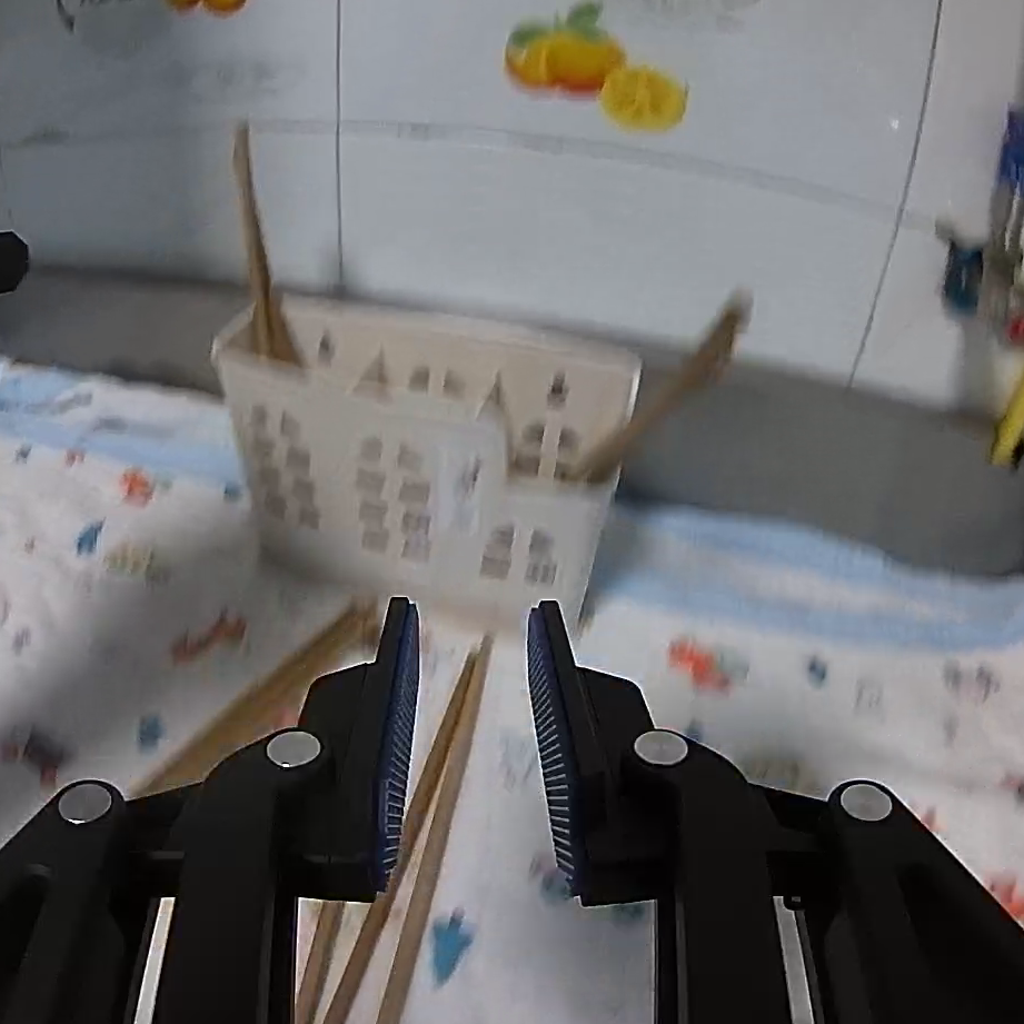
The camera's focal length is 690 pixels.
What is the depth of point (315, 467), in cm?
32.4
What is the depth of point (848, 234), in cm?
32.7
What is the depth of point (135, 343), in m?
0.475
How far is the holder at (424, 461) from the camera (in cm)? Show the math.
Actual size ≈ 18.9 cm
Opposite edges: (223, 392), (609, 504)
Apparent size = √((609 − 223)² + (504 − 392)²) = 402 px
Distance from the camera = focal length × actual size / apparent size = 690 × 18.9 / 402 = 32.4 cm
